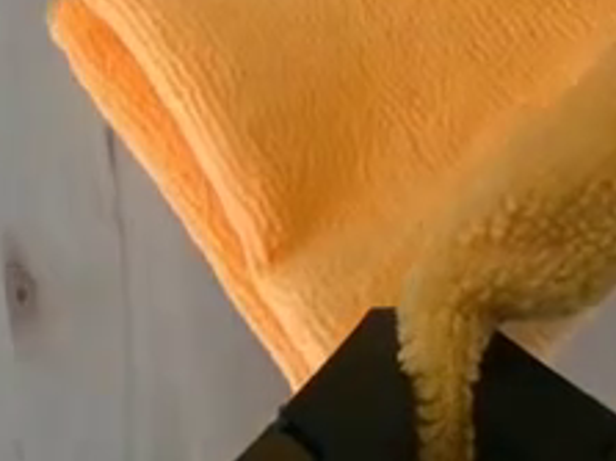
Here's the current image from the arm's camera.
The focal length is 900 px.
what depth is the spot at (89, 15) at
In cm, please. Answer: 18.7 cm
what depth is the spot at (145, 158) at
In cm, please. Answer: 18.7 cm
what depth is the spot at (534, 70) at
In cm, please. Answer: 17.2 cm
what depth is the spot at (305, 111) at
In cm, please. Answer: 17.7 cm
what depth is the spot at (390, 56) at
In cm, please. Answer: 17.6 cm
what depth is the spot at (230, 351) at
In cm, please. Answer: 19.9 cm
Straight-line distance, the spot at (534, 70) to the spot at (89, 15)? In cm, please. Answer: 9.2 cm
What is the depth value of the spot at (51, 42)? In cm, please. Answer: 20.7 cm
